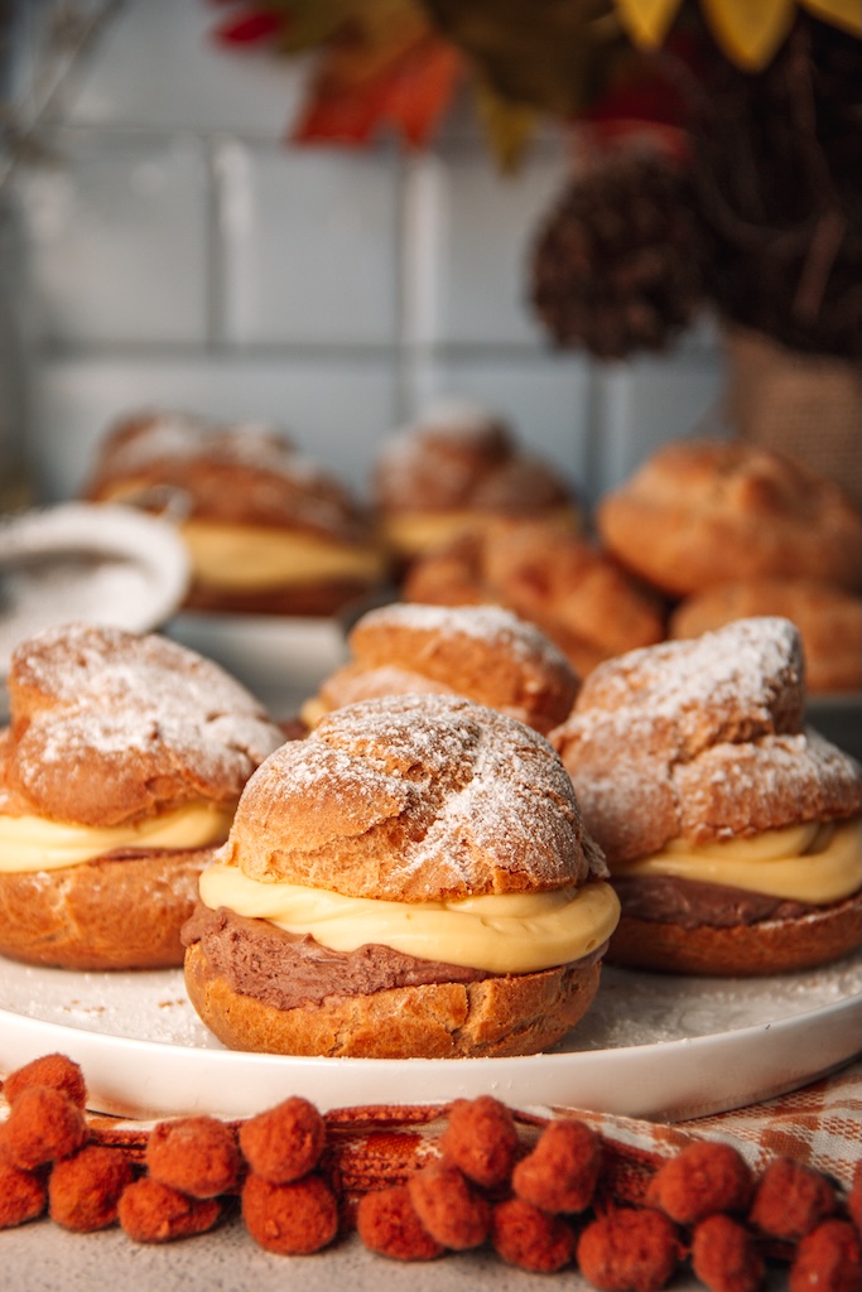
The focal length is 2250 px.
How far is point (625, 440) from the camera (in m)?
0.97
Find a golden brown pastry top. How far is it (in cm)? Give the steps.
Position in the image: (415, 808)
Endpoints: (240, 804), (578, 808)
Apparent span = √((578 − 240)² + (808 − 804)²) = 338 px
Real span ≈ 6.2 cm
Depth = focal length × real span ÷ apparent span = 2250 × 6.2 ÷ 338 = 41.3 cm
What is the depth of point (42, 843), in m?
0.45
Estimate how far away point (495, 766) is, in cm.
41.8
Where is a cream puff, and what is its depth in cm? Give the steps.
Position in the image: (400, 893)
Endpoints: (187, 955), (591, 839)
Apparent span = √((591 − 187)² + (955 − 839)²) = 420 px
Real span ≈ 7.6 cm
Depth = focal length × real span ÷ apparent span = 2250 × 7.6 ÷ 420 = 40.7 cm
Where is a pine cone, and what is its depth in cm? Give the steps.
Position in the image: (622, 258)
Endpoints: (588, 347), (660, 157)
Apparent span = √((660 − 588)² + (347 − 157)²) = 203 px
Real span ≈ 6.3 cm
Depth = focal length × real span ÷ apparent span = 2250 × 6.3 ÷ 203 = 69.8 cm
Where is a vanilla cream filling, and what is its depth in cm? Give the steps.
Position in the image: (429, 924)
Endpoints: (201, 897), (607, 935)
Apparent span = √((607 − 201)² + (935 − 897)²) = 408 px
Real span ≈ 7.4 cm
Depth = focal length × real span ÷ apparent span = 2250 × 7.4 ÷ 408 = 40.8 cm
